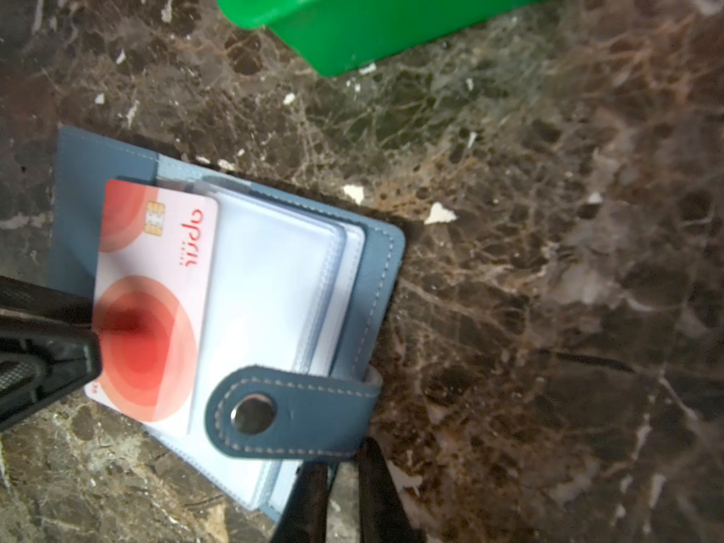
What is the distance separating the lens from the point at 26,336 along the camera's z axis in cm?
9.1

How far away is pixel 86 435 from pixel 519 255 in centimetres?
20.2

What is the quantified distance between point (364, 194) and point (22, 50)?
203 millimetres

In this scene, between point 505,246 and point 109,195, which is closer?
point 505,246

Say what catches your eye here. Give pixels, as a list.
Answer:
- clear plastic sleeves (277,290)

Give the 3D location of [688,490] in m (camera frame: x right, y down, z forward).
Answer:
(0.081, 0.051, 0.081)

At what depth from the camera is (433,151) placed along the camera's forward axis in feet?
0.318

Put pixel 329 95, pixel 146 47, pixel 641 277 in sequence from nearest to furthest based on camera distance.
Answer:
pixel 641 277 < pixel 329 95 < pixel 146 47

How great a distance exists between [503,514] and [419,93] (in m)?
0.121

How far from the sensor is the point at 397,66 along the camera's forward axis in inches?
3.92

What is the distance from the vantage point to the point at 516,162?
0.092m

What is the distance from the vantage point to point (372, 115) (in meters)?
0.102

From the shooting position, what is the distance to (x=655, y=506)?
0.083m

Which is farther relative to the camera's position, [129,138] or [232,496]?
[129,138]

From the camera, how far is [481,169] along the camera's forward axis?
9.4cm

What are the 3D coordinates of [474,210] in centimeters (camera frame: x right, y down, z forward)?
(3.3, -1.7, 9.4)

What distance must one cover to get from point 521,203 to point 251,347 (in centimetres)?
9.5

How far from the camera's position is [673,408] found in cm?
8.2
